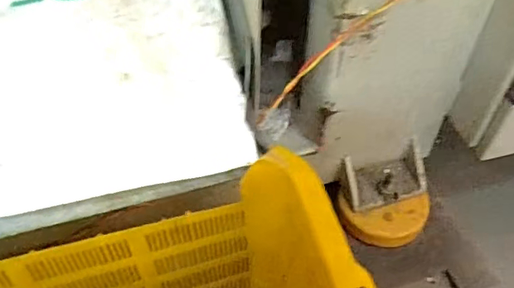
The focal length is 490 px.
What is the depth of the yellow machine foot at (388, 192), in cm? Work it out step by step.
Endpoints: (410, 138), (410, 242)
Physical span ~ 15.4 cm
Apparent span = 242 - 138 = 104 px
Distance = focal length * physical span / apparent span = 490 * 15.4 / 104 = 72.6 cm
